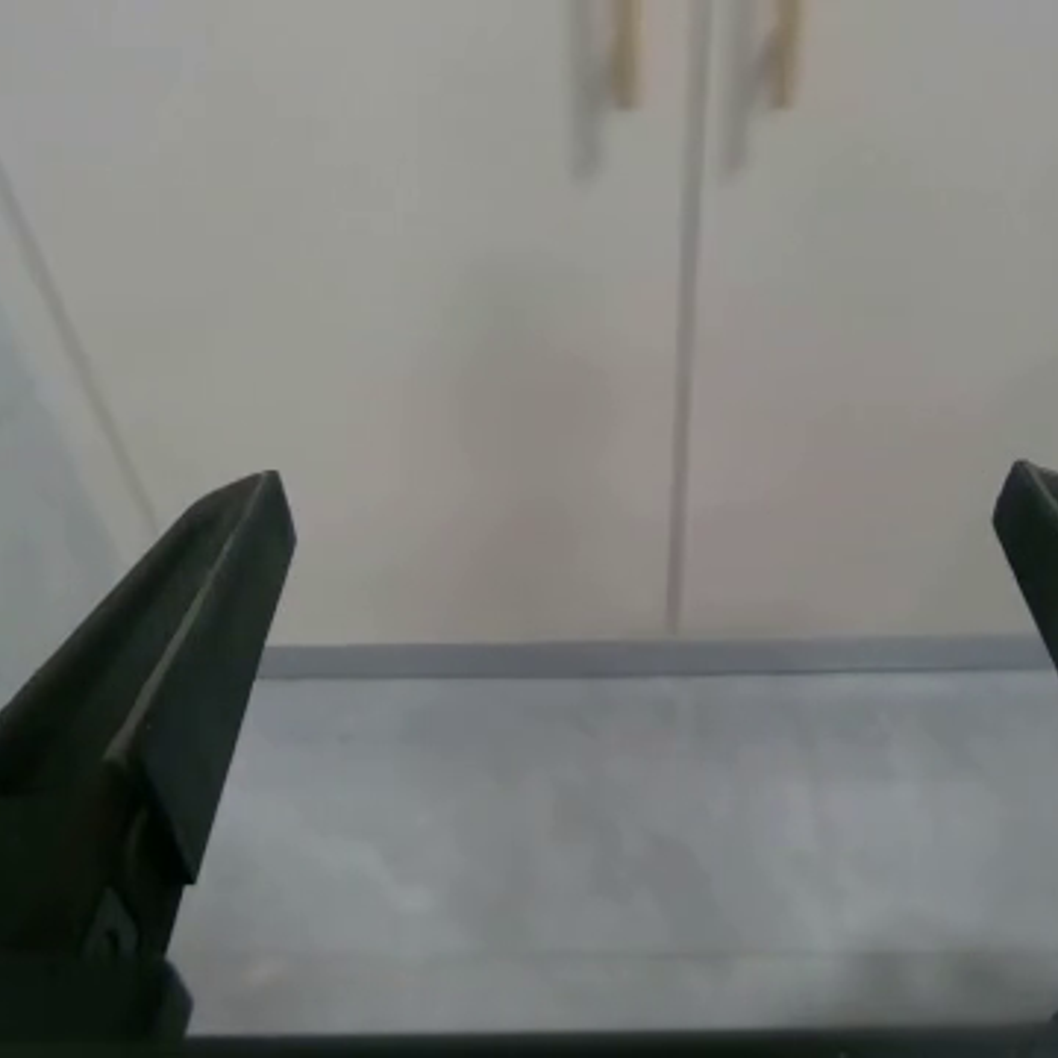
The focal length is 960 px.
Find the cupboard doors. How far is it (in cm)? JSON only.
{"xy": [377, 324], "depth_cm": 61.3}
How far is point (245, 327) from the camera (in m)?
0.615
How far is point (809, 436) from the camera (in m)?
0.674
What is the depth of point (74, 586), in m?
0.693
